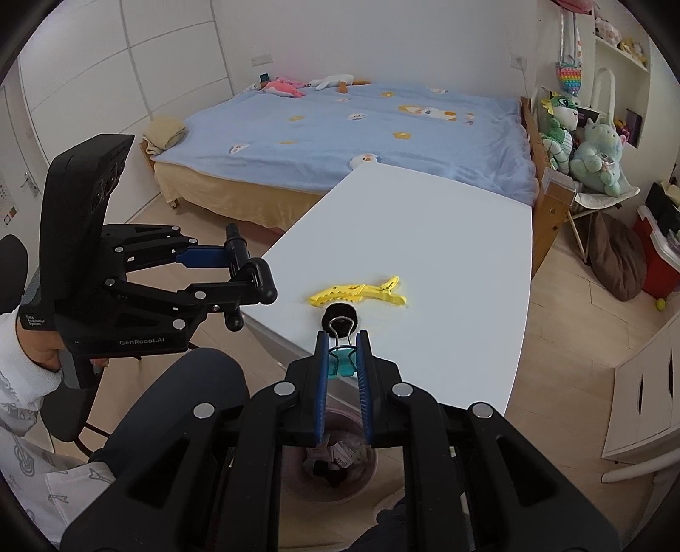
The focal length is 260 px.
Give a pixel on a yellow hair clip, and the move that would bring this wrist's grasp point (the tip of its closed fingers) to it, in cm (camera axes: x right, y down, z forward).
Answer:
[361, 293], offset (2.2, -1.6, 15.7)

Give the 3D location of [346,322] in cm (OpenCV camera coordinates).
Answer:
(0.7, 4.7, 25.9)

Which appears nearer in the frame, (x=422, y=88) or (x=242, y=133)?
(x=242, y=133)

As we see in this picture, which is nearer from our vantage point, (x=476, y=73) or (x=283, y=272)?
(x=283, y=272)

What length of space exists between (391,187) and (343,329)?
0.282 meters

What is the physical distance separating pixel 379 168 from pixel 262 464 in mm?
513

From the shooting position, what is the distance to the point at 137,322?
106 mm

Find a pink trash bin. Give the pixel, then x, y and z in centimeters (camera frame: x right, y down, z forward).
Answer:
[331,471], at (-2.1, 46.3, 49.0)

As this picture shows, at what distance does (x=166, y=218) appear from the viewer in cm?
142.8

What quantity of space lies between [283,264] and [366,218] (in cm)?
14.1

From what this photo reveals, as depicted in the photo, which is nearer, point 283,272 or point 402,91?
point 283,272

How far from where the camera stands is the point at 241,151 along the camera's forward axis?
80.7 cm

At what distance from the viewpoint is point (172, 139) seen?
1110mm

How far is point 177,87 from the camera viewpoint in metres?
1.405

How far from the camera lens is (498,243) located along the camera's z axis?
319 mm

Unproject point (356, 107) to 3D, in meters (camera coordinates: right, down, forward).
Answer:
(0.080, -0.800, 1.063)

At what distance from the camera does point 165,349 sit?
113 mm

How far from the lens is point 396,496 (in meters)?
0.430

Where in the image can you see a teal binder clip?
[342,360]

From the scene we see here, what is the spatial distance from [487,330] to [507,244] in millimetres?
151
